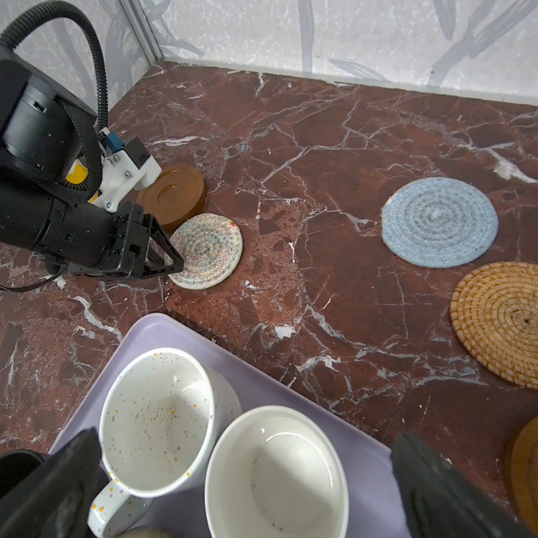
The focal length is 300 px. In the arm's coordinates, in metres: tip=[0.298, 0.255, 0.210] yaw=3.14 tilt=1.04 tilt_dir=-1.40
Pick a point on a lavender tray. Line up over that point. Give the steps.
Lavender tray: pixel (376, 514)
Spot straight below the gripper: (305, 460)
Error right in the image ≈ 0.049 m
Error up in the image ≈ -0.034 m
Image right, in the arm's axes = (cos(yaw), sin(yaw)) = (cos(3.14), sin(3.14)) = (-1.000, 0.002)
Image up, in the arm's axes = (-sin(yaw), cos(yaw)) = (-0.002, -1.000)
Move = error right × image right + error up × image up = 0.049 × (-1.000, 0.002) + (-0.034) × (-0.002, -1.000) = (-0.049, 0.034) m
Target = tip + move = (0.298, 0.255) + (-0.049, 0.034) = (0.249, 0.289) m
Distance to move = √((-0.049)² + 0.034²) = 0.060 m
Lined up before moving (within 0.02 m)? 0.060 ≥ 0.02, so no
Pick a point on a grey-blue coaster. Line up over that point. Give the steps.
Grey-blue coaster: pixel (439, 217)
Spot straight below the gripper: (305, 460)
Error right in the image ≈ 0.166 m
Error up in the image ≈ 0.204 m
Image right, in the arm's axes = (cos(yaw), sin(yaw)) = (cos(3.14), sin(3.14)) = (-1.000, 0.002)
Image up, in the arm's axes = (-sin(yaw), cos(yaw)) = (-0.002, -1.000)
Move = error right × image right + error up × image up = 0.166 × (-1.000, 0.002) + 0.204 × (-0.002, -1.000) = (-0.166, -0.204) m
Target = tip + move = (0.298, 0.255) + (-0.166, -0.204) = (0.132, 0.051) m
Distance to move = √((-0.166)² + (-0.204)²) = 0.263 m
Lined up before moving (within 0.02 m)? 0.263 ≥ 0.02, so no
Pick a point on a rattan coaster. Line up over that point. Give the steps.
Rattan coaster: pixel (531, 326)
Spot straight below the gripper: (305, 460)
Error right in the image ≈ 0.200 m
Error up in the image ≈ 0.088 m
Image right, in the arm's axes = (cos(yaw), sin(yaw)) = (cos(3.14), sin(3.14)) = (-1.000, 0.002)
Image up, in the arm's axes = (-sin(yaw), cos(yaw)) = (-0.002, -1.000)
Move = error right × image right + error up × image up = 0.200 × (-1.000, 0.002) + 0.088 × (-0.002, -1.000) = (-0.200, -0.088) m
Target = tip + move = (0.298, 0.255) + (-0.200, -0.088) = (0.098, 0.167) m
Distance to move = √((-0.200)² + (-0.088)²) = 0.219 m
Lined up before moving (within 0.02 m)? 0.219 ≥ 0.02, so no
